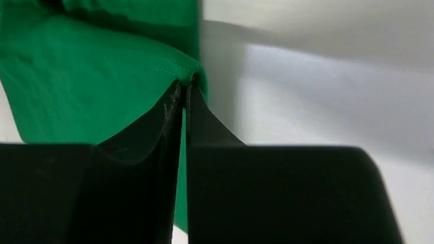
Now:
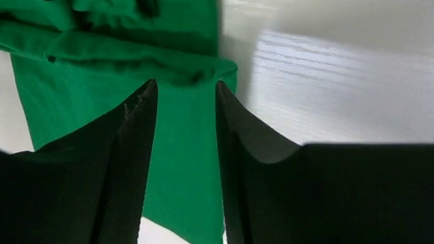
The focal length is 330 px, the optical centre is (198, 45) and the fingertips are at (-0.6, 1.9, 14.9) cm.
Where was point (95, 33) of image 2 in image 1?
[71, 16]
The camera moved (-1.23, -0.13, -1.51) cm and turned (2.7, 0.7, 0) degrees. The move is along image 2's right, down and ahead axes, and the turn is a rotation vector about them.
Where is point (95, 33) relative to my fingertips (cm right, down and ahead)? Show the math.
In image 1: (71, 16)
Lens distortion: small
With the camera's turn undone = (71, 16) rotated by (-2.7, -0.7, 0) degrees = (67, 32)
Shift in x = 67 − 95 = -28 px
Pixels from centre = 67 − 198 = -131 px
Depth = (focal length × move right − pixels from centre × move ahead) / shift = (330 × (-1.23) − (-131) × (-1.51)) / (-28) = (-405.9 − 197.81) / (-28) = -603.71 / (-28) = 21.6 cm
Right of the camera = (x − centre x) × depth / focal length = (95 − 198) × 21.6 / 330 = -6.7 cm
Down from the camera = (y − centre y) × depth / focal length = (33 − 45) × 21.6 / 330 = -0.8 cm
Offset = (right, down, depth) − fingertips = (-6.7, -0.8, 21.6) − (-0.6, 1.9, 14.9) = (-6.1, -2.7, 6.7) cm
Between the fingers? no
